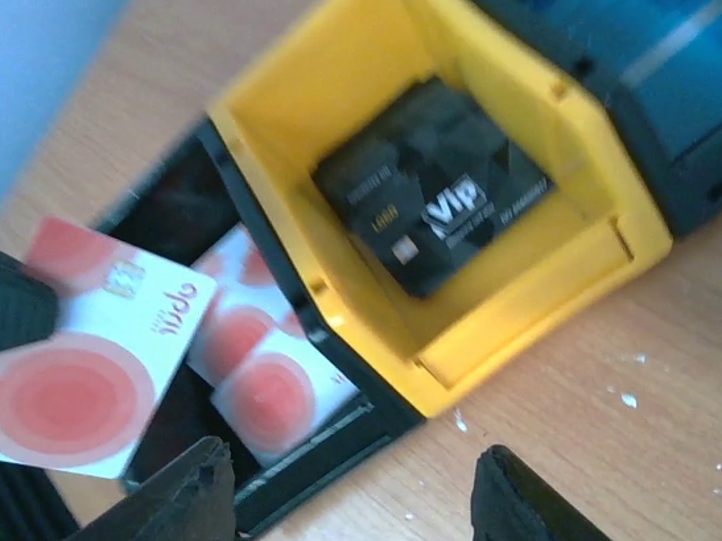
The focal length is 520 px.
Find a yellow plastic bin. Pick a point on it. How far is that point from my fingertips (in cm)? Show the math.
Where the fingertips would meet: pixel (358, 462), depth ≈ 9.6 cm
Yellow plastic bin: pixel (387, 31), depth ≈ 26.0 cm
Forward = object depth - fingertip depth = 26.0 - 9.6 = 16.4 cm
Right of the fingertips ≈ 1.7 cm
Down from the fingertips ≈ -16.2 cm
Distance = √(forward² + right² + down²) = √(16.4² + 1.7² + (-16.2)²) = 23.1 cm
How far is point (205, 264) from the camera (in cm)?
31.9
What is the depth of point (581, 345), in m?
0.23
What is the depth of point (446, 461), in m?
0.24
